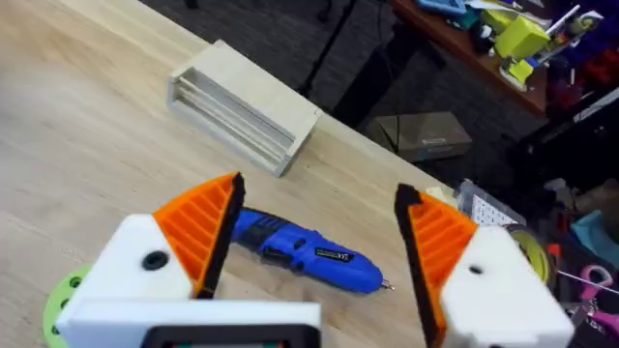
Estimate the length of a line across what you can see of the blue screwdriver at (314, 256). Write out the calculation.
Real size ~ 4.6 cm
Opposite edges: (308, 275), (322, 237)
Size in pixels = sqrt((322 - 308)**2 + (275 - 237)**2) = 40 px
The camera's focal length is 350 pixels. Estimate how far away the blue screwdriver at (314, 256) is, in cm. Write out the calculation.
Distance = focal length * real size / size in pixels = 350 * 4.6 / 40 = 40.2 cm
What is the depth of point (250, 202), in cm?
45.0
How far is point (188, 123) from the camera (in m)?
0.475
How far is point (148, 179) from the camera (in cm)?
41.1
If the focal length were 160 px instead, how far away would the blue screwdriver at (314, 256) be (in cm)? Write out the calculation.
Distance = focal length * real size / size in pixels = 160 * 4.6 / 40 = 18.4 cm
